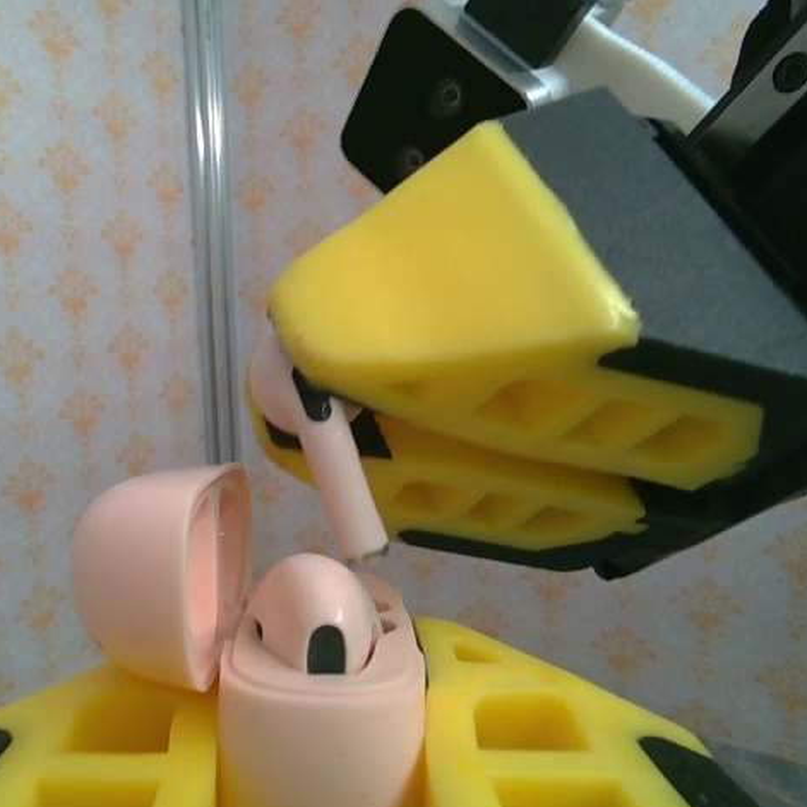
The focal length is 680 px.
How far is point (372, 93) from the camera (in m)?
0.157
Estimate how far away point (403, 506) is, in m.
0.103
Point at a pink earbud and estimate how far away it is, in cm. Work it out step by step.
Position in the image: (310, 614)
Opposite edges: (257, 586), (372, 644)
Size in the image = √((372 − 257)² + (644 − 586)²) = 129 px
Actual size ≈ 1.3 cm
Depth = focal length × actual size ÷ size in the image = 680 × 1.3 ÷ 129 = 6.9 cm
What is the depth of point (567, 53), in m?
0.144
